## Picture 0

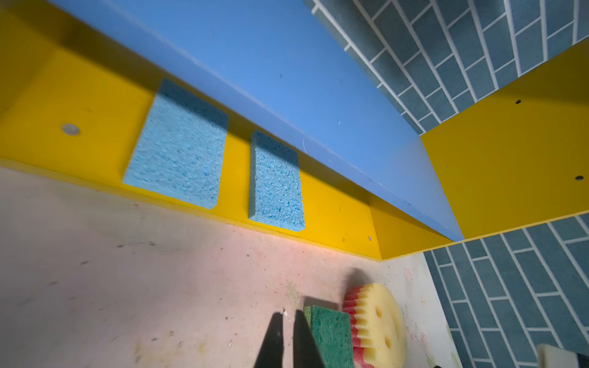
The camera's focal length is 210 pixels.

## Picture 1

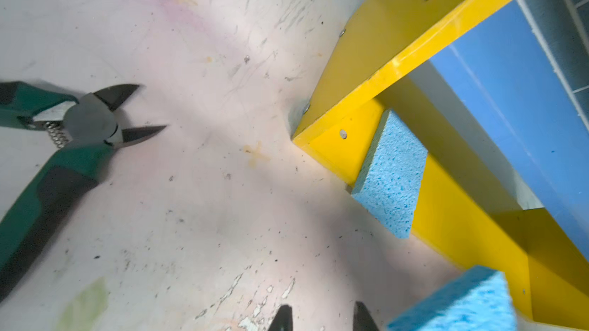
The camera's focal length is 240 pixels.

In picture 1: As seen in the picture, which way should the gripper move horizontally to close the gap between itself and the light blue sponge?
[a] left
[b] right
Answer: [b] right
